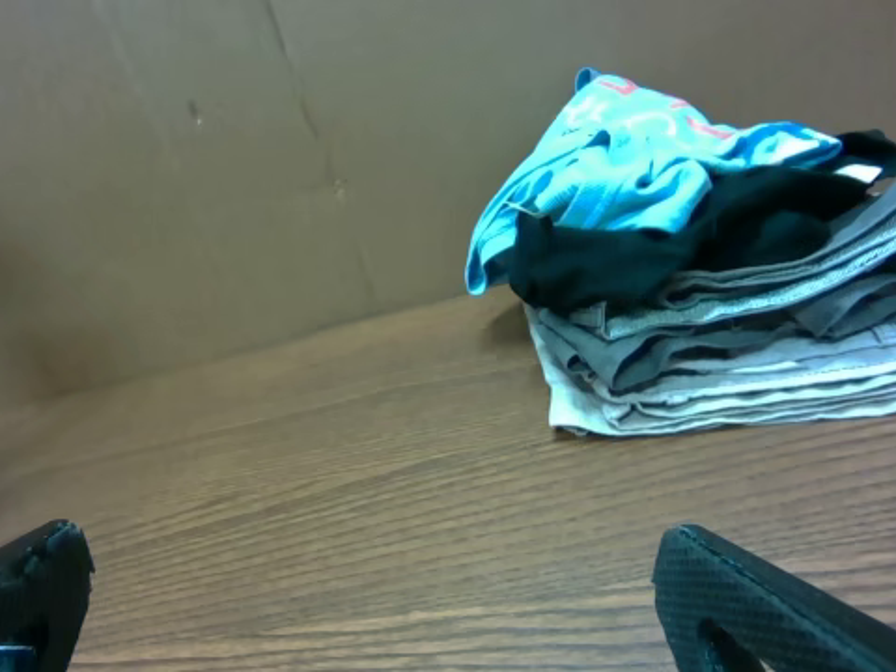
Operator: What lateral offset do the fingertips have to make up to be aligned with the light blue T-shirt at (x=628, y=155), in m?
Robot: 0.151 m right
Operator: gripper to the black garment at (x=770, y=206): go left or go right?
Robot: right
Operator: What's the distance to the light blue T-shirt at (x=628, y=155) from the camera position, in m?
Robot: 0.360 m
